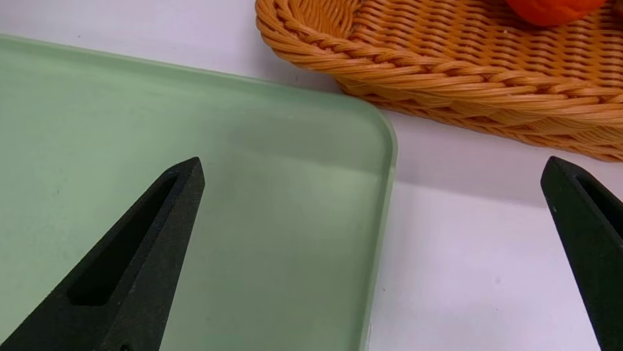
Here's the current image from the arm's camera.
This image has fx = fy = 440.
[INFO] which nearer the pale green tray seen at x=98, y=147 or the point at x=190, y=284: The point at x=190, y=284
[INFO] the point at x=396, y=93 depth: 24.5 centimeters
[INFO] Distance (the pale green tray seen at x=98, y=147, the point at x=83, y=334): 23.0 centimeters
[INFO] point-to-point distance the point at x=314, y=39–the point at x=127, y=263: 13.7 centimeters
